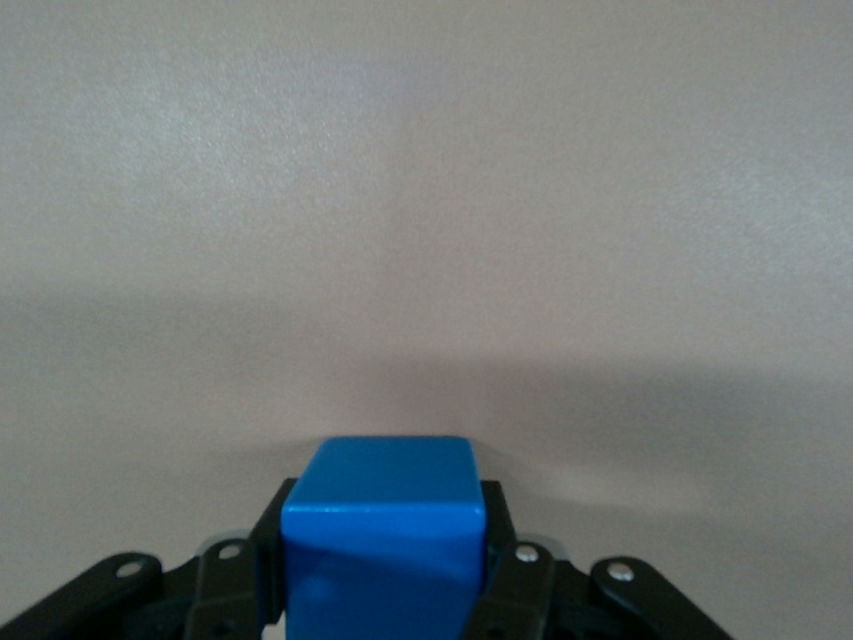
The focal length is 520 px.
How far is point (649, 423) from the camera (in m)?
0.164
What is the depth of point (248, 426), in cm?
16.9
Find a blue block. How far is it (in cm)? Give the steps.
Position in the image: (383, 516)
Edge pixels: (284, 538), (484, 538)
Size in pixels = 484 - 284 = 200 px
Physical size ≈ 4.8 cm
Depth = focal length · physical size / size in pixels = 520 · 4.8 / 200 = 12.5 cm
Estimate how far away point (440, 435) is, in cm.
16.7
